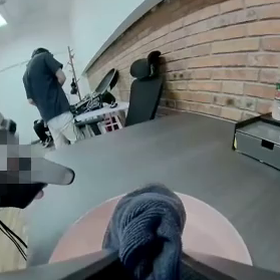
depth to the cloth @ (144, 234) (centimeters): 7.8
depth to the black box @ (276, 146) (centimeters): 27.9
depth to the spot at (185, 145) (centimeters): 47.8
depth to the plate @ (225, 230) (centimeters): 15.5
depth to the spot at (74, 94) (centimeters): 247.9
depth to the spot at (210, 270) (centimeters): 5.5
